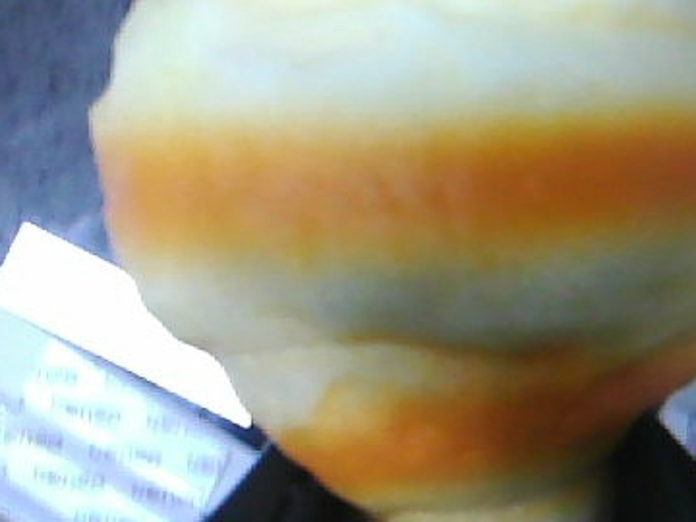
Input: Could you estimate how far point x=403, y=480 is from the camera?
Output: About 86 mm
Input: which is nearer, point x=374, y=480 or point x=242, y=426
Output: Point x=374, y=480
Input: Please estimate how far point x=403, y=480 lies from point x=242, y=426.
Output: About 150 mm
Input: In this picture, how far from the camera is point x=542, y=196?
Output: About 71 mm
Input: Estimate the distance from the camera to point x=385, y=186.
Output: About 72 mm
